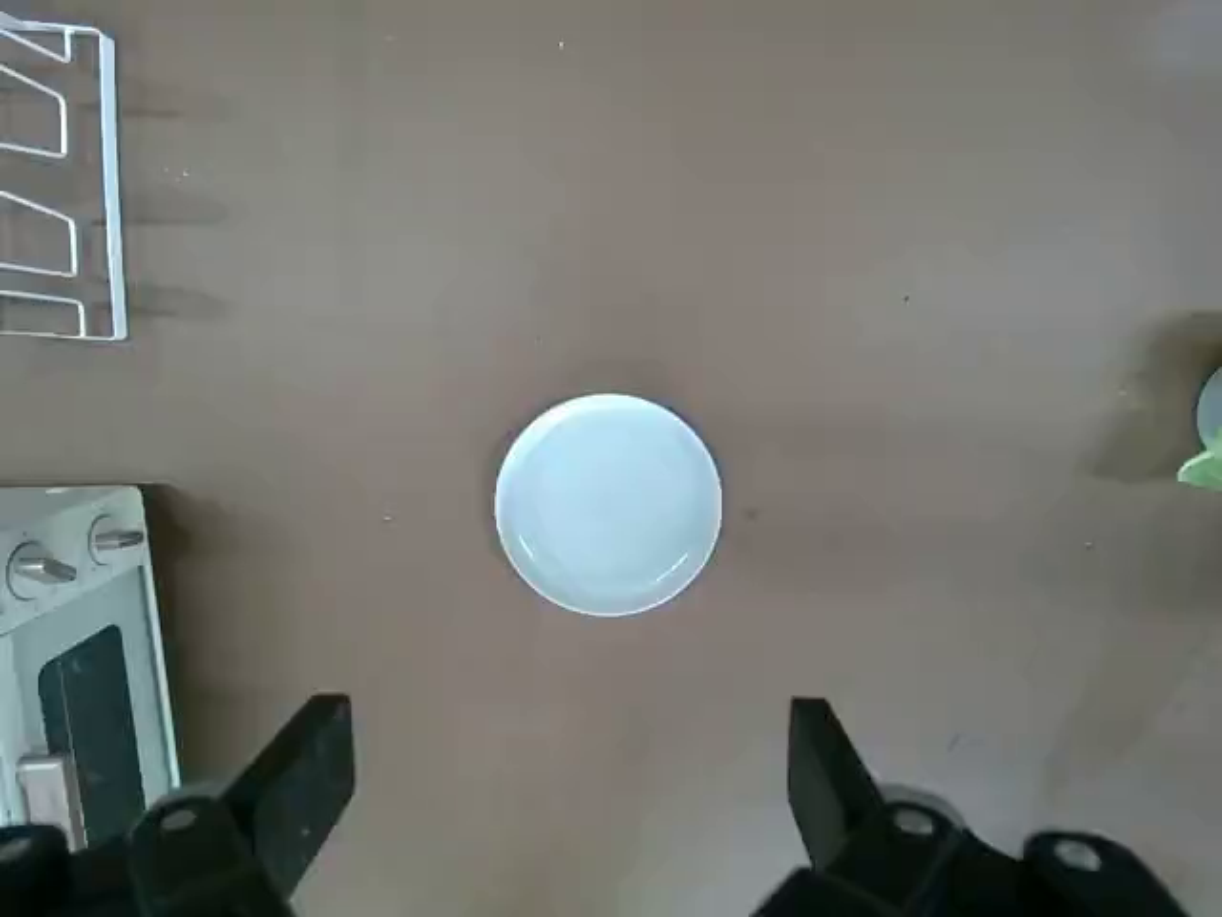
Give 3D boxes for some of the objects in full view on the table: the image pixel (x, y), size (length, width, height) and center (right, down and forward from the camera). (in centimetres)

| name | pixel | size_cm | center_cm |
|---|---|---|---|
| white plate | [608, 505] | [18.1, 18.0, 1.7] | [-0.2, 4.0, 61.6] |

